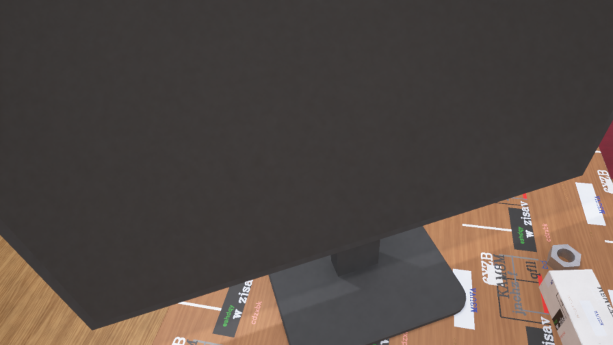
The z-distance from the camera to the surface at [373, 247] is 52.2 centimeters.
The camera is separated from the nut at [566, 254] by 54.4 centimeters.
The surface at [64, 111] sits 27.7 centimeters from the camera.
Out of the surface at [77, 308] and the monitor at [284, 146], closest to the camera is the monitor at [284, 146].
